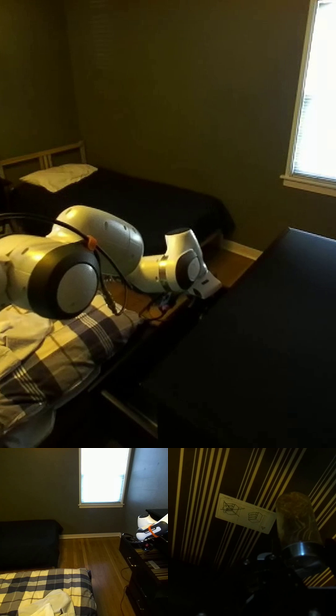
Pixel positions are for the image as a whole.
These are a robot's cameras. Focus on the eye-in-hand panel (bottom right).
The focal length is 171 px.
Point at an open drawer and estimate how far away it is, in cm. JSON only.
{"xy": [189, 506], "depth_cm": 29.0}
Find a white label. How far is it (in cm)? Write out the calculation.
Location: (246, 513)
Edges: (217, 505), (273, 523)
Apparent size = √((273 − 217)² + (523 − 505)²) = 59 px
Physical size ≈ 10.0 cm
Distance = focal length × physical size / apparent size = 171 × 10.0 / 59 = 29.0 cm
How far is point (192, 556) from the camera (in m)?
0.374
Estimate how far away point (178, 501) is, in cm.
28.5
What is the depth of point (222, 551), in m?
0.360
